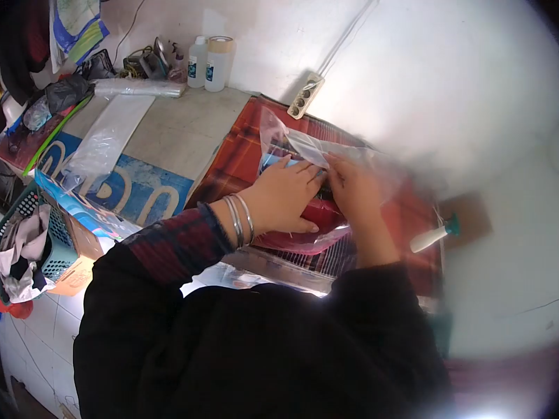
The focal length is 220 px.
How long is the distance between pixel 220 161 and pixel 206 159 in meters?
0.046

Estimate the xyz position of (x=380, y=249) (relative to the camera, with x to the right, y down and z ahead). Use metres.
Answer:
(0.162, 0.063, 0.315)

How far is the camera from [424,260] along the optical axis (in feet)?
2.263

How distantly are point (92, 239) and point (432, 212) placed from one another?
1.853 m

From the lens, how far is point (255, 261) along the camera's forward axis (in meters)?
0.544

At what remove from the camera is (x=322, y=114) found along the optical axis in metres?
0.838

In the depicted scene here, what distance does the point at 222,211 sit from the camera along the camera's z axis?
0.831 ft

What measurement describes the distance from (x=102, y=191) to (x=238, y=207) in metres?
0.517

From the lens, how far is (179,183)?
56.4cm

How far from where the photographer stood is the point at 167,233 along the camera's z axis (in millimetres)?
229

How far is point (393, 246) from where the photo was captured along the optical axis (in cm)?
31.9

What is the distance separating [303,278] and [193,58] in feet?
2.818

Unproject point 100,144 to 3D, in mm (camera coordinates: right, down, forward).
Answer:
(-568, -217, 483)

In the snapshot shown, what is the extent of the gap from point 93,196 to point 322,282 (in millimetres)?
733

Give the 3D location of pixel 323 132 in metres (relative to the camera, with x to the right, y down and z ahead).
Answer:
(0.183, -0.317, 0.833)

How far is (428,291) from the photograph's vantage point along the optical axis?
68.4 centimetres

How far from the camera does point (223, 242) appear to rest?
25.1 centimetres

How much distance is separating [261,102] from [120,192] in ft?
2.000
